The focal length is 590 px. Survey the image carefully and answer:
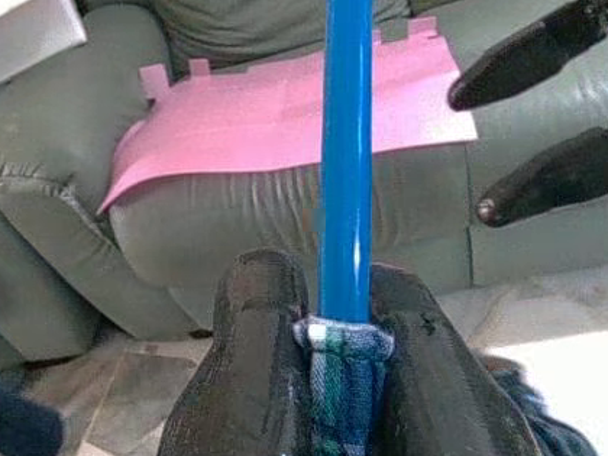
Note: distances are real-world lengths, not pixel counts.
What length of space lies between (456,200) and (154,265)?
19.09 inches

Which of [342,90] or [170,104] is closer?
[342,90]

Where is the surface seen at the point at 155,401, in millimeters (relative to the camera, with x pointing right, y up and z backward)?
(-290, -339, -1109)

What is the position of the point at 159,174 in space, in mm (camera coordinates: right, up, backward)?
(-214, 78, -860)

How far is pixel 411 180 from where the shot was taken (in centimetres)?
84.4

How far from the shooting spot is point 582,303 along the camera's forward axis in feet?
3.367

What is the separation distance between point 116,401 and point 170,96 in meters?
0.607

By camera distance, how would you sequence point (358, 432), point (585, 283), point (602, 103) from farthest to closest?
point (585, 283) > point (602, 103) > point (358, 432)

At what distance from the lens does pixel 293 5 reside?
1193 millimetres

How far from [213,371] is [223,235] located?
838 mm

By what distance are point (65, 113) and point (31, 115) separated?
52 millimetres

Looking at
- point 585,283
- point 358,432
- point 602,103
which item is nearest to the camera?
point 358,432

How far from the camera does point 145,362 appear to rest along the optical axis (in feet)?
3.871

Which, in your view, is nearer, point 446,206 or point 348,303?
point 348,303

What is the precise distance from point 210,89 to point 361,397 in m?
1.070

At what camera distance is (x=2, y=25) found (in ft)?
3.285

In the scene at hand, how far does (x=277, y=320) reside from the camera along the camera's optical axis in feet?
0.232

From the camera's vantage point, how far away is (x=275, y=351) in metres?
0.066

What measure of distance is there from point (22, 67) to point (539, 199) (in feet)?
3.517

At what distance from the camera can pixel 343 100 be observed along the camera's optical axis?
0.078 m

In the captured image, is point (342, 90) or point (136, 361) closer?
point (342, 90)

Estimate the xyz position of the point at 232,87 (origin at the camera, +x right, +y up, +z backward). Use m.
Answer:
(-0.132, 0.254, -1.070)

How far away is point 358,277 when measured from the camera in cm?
7.4
